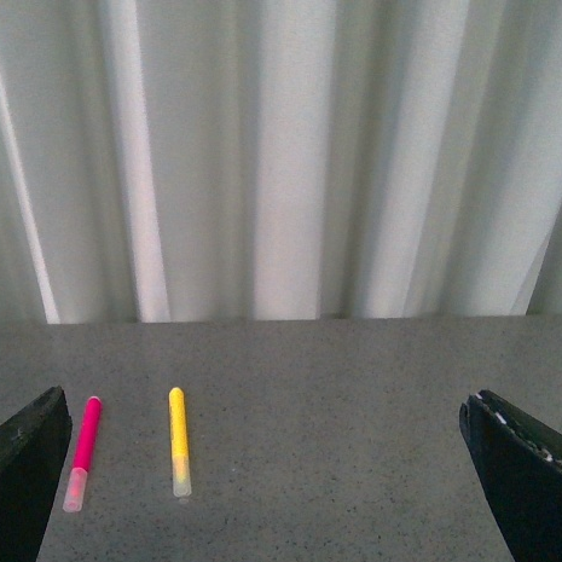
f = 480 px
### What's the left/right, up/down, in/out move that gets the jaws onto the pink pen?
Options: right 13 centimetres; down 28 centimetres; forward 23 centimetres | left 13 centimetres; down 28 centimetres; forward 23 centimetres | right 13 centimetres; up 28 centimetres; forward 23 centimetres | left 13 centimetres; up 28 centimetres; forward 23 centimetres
left 13 centimetres; down 28 centimetres; forward 23 centimetres

